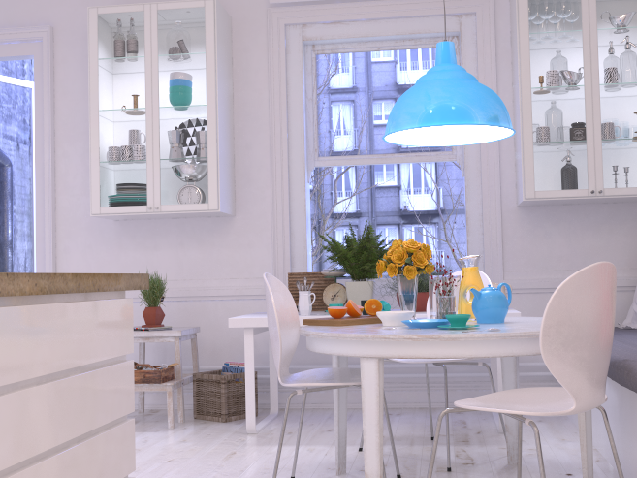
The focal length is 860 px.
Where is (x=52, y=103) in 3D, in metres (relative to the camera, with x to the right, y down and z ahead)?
(-1.78, -0.91, 5.79)

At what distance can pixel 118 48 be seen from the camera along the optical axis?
5.34 metres

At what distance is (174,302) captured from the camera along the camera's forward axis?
5.63m

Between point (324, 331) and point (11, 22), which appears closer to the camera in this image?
point (324, 331)

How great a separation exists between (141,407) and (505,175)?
107 inches

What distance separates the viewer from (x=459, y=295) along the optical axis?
11.3 ft

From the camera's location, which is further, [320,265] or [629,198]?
[320,265]

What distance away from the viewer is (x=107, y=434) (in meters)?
2.10

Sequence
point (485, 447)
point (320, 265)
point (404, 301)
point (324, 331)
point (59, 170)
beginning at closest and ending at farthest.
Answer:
point (324, 331), point (404, 301), point (485, 447), point (59, 170), point (320, 265)

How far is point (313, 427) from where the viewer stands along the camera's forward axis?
4.73m

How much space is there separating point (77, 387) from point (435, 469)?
207 centimetres

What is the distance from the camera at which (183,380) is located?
197 inches

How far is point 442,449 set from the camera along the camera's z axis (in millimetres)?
4028

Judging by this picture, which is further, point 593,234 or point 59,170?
point 59,170

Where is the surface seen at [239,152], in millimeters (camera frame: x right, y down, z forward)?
(-511, -562, 5609)

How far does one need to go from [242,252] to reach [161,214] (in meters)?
0.59

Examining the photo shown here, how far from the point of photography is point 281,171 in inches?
219

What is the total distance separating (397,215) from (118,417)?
6.77 metres

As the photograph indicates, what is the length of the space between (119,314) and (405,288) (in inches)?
61.8

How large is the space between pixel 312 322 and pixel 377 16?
2753 mm

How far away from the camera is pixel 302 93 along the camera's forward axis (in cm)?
560

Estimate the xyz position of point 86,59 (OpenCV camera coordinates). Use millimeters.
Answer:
(-1552, -1202, 5785)

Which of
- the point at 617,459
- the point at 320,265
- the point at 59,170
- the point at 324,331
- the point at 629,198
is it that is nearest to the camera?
the point at 617,459
